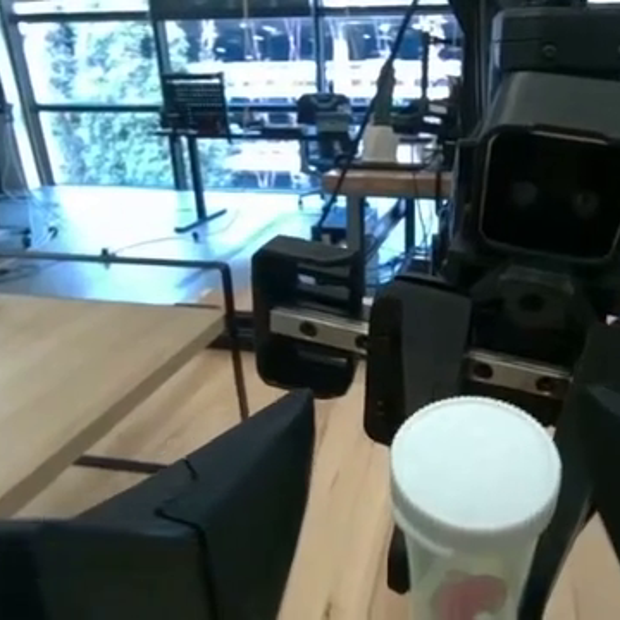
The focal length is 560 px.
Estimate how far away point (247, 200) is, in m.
4.26
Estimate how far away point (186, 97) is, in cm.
396.5
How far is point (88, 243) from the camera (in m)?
3.70
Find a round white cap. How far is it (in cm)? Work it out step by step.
Pixel: (474, 450)
Opposite edges: (391, 472), (560, 472)
Size in pixels = 560 - 391 = 169 px
Real size ~ 2.6 cm
Depth = focal length * real size / size in pixels = 560 * 2.6 / 169 = 8.6 cm
